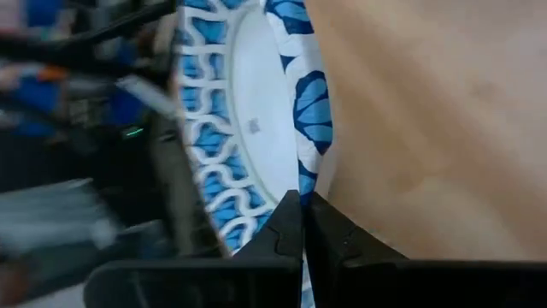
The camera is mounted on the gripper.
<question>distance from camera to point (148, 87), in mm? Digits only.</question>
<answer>651</answer>
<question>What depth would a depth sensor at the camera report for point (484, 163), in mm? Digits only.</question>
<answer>214</answer>
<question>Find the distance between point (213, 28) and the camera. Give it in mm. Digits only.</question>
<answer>185</answer>
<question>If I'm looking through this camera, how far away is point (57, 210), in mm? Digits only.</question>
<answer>1664</answer>
